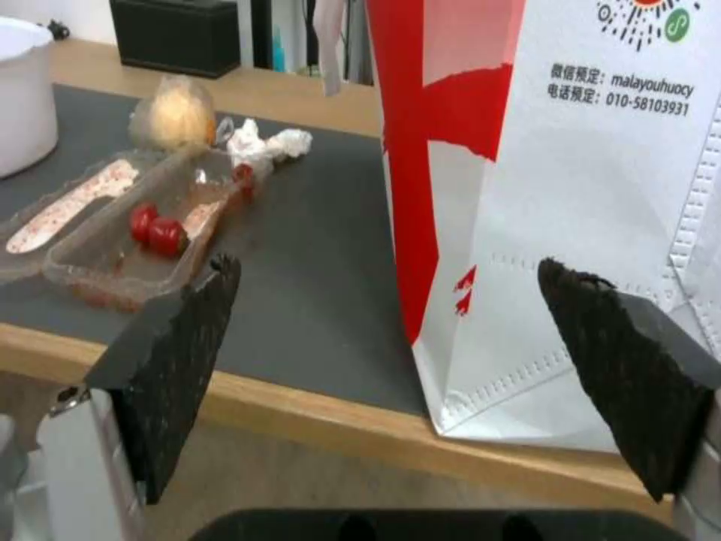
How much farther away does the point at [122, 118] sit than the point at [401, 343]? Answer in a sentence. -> The distance from the camera to the point at [122, 118] exceeds that to the point at [401, 343] by 0.234 metres.
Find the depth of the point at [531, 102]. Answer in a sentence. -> The range from the camera to the point at [531, 102] is 0.156 metres.
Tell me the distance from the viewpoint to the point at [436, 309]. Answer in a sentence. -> The picture puts the point at [436, 309] at a depth of 0.216 metres.
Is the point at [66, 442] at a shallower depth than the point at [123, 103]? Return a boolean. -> True
